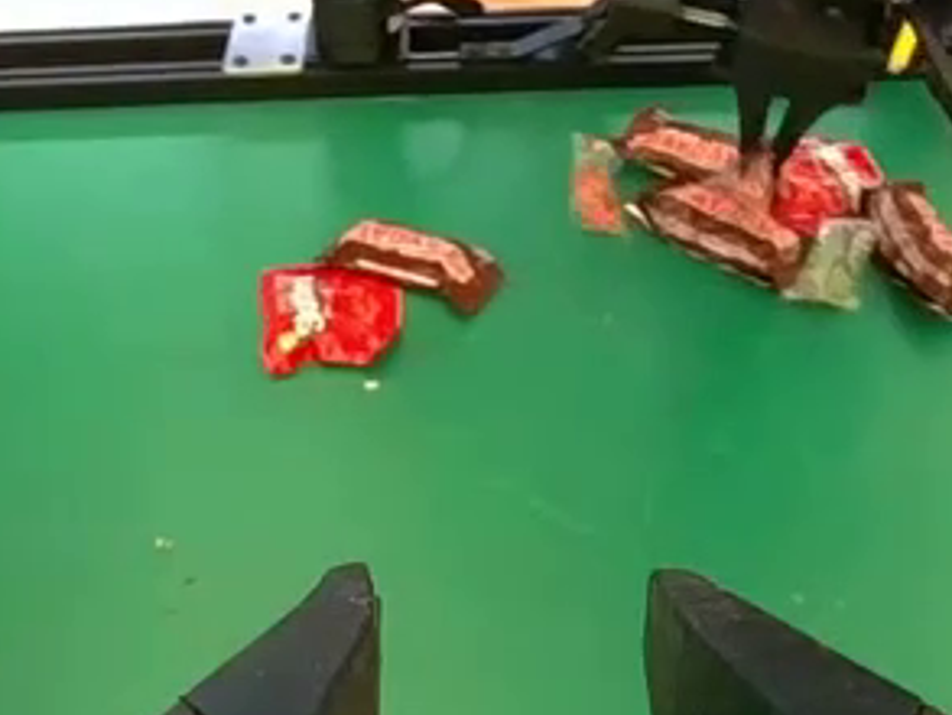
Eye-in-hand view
- Horizontally, relative to the red candy wrapper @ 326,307, is the brown Payday bar @ 703,216 left or right in the picture?
[A] right
[B] left
- A
- Is the brown Payday bar @ 703,216 sitting left or right of the brown candy bar @ 427,264 in the photo?
[A] left
[B] right
- B
- Is the red candy wrapper narrower than a width of 0.1 meters?
[A] No
[B] Yes
- B
